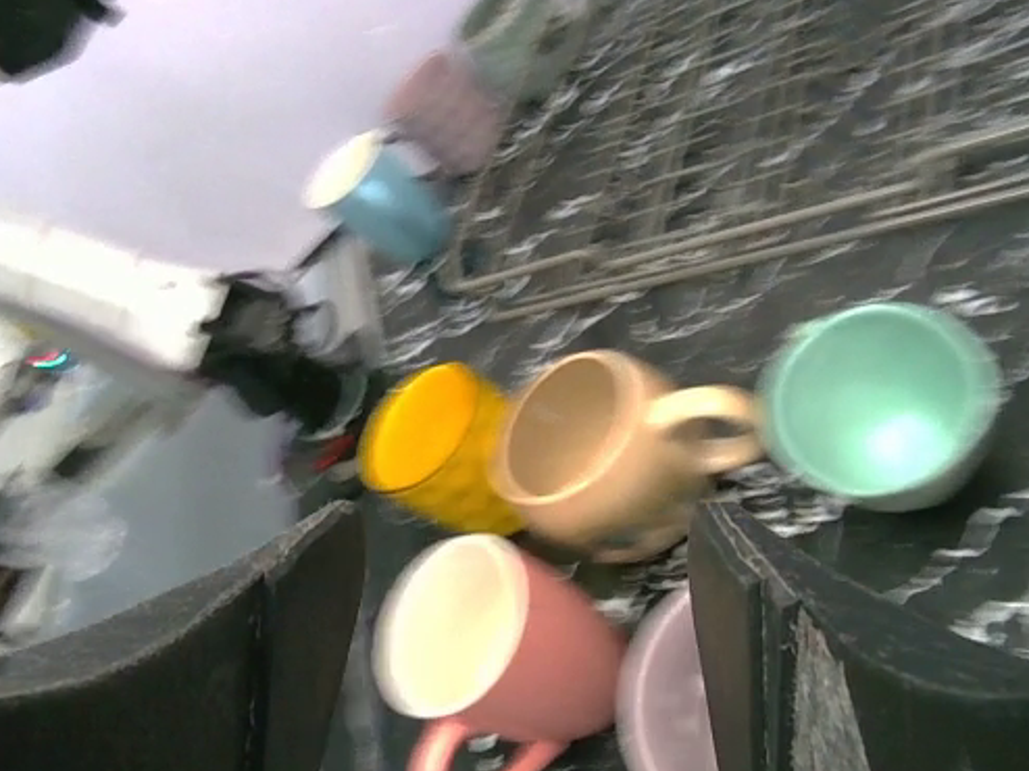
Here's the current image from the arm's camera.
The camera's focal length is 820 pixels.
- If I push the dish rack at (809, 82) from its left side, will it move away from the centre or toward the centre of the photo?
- away from the centre
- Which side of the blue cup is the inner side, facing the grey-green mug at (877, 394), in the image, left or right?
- right
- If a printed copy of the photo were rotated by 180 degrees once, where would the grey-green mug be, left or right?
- left
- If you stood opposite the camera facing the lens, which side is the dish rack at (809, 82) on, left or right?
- left
